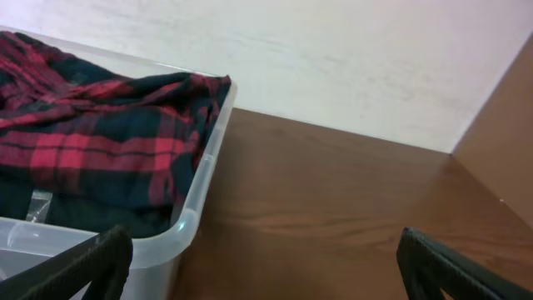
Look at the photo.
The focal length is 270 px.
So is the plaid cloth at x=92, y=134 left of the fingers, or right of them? Left
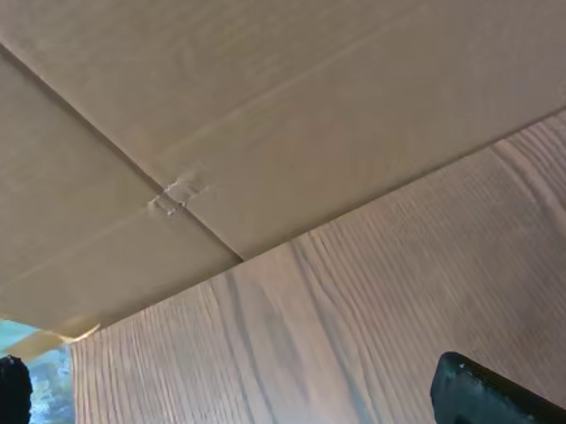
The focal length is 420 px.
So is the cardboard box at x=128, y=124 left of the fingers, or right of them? Left
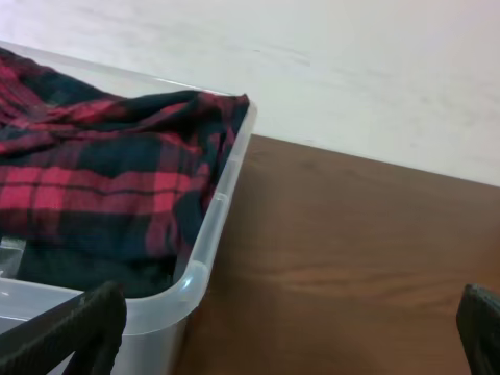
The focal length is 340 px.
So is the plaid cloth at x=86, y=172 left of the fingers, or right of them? Left
